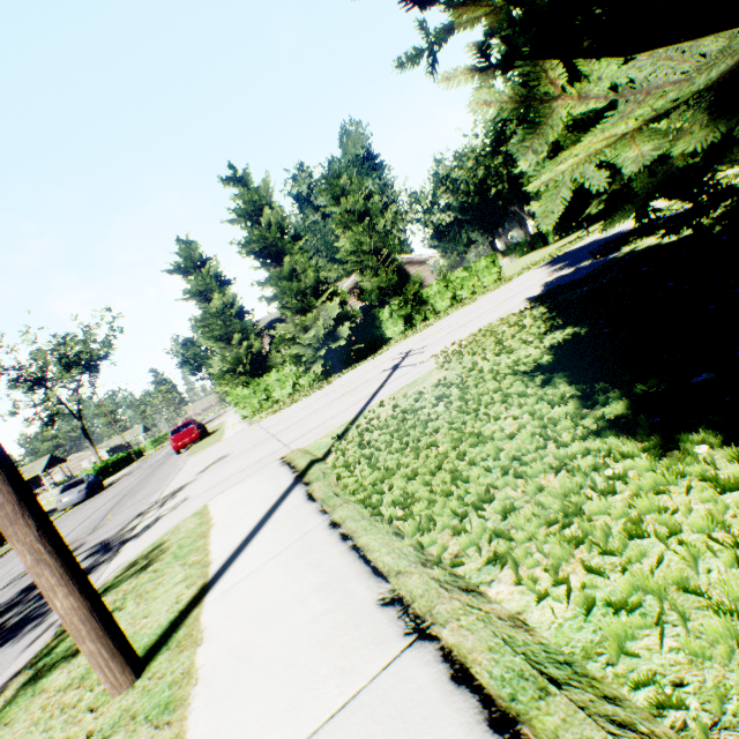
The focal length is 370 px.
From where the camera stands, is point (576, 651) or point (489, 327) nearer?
point (576, 651)

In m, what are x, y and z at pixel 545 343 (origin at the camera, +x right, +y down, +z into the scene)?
(2.67, -0.39, 5.61)

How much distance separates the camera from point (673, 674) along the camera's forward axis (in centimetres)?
119

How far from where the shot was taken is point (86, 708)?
2404mm

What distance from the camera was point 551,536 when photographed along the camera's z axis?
1.88 m

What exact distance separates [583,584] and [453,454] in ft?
5.92

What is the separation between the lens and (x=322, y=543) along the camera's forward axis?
294cm

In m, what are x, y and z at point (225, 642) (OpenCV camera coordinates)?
(-0.91, 1.73, 2.34)

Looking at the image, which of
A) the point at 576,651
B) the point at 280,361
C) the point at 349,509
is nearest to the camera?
the point at 576,651

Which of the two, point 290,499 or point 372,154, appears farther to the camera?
point 372,154

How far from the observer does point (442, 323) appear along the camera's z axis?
702 inches

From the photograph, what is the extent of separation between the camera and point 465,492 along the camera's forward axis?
275cm

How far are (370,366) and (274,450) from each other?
26.3 ft

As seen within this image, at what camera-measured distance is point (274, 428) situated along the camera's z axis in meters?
11.9

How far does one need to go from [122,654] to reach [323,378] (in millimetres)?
21084

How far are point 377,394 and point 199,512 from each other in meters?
4.32

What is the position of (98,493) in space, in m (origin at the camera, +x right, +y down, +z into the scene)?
(-18.97, 8.70, 25.89)

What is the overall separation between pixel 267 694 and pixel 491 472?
1.96 metres

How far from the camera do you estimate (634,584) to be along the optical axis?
4.89 feet

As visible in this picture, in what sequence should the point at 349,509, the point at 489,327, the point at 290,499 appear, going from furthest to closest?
the point at 489,327 → the point at 290,499 → the point at 349,509

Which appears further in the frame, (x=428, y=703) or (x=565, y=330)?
(x=565, y=330)

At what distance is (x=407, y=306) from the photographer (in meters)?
25.7

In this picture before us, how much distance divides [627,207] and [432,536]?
2054mm
